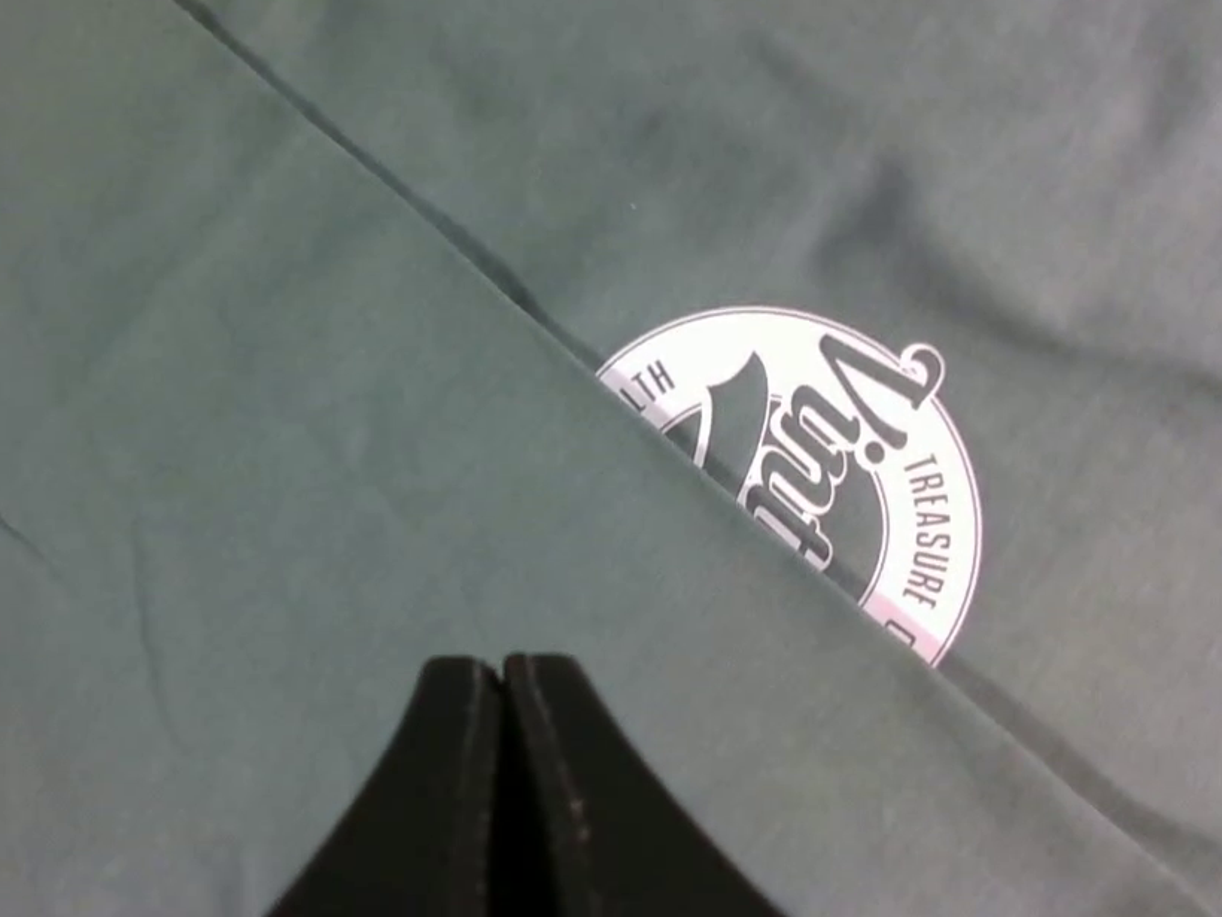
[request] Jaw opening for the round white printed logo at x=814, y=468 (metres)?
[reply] 0.044
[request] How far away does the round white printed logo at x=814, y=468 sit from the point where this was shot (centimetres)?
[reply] 25.5
